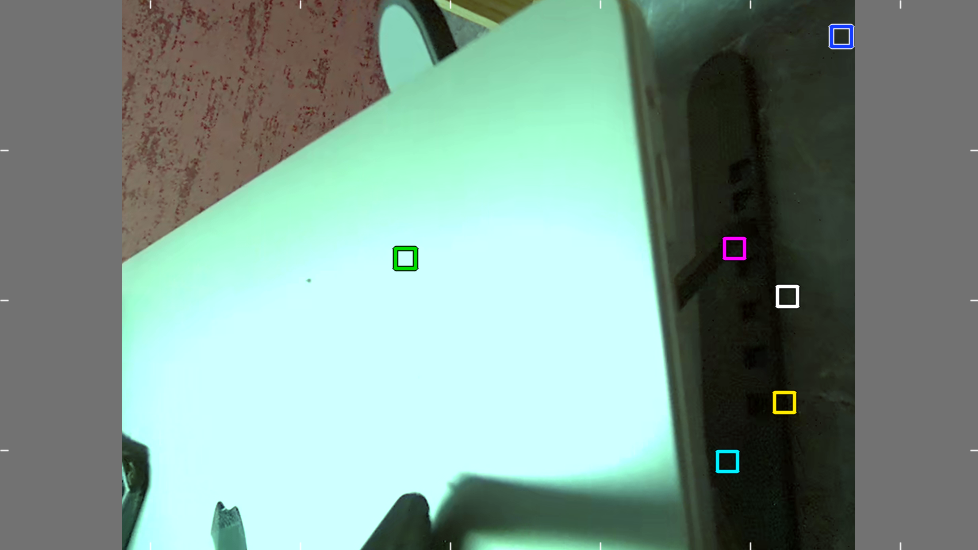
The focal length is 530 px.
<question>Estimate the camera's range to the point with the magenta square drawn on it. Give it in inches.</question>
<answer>It's about 7.0 in away.</answer>
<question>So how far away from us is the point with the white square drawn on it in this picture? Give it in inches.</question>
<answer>Roughly 6.5 in from the viewpoint.</answer>
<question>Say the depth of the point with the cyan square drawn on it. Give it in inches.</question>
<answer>The camera is 6.8 in from the point with the cyan square drawn on it.</answer>
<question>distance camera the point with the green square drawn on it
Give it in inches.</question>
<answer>I'd estimate 4.5 in.</answer>
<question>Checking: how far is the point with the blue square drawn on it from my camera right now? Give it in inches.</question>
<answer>Roughly 6.1 in from the viewpoint.</answer>
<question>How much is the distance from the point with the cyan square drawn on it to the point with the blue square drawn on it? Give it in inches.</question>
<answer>That's roughly 5.3 in.</answer>
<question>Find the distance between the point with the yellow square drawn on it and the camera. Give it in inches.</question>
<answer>Approximately 6.2 in.</answer>
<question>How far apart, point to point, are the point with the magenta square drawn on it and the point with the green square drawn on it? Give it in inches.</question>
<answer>I'd say 4.8 in.</answer>
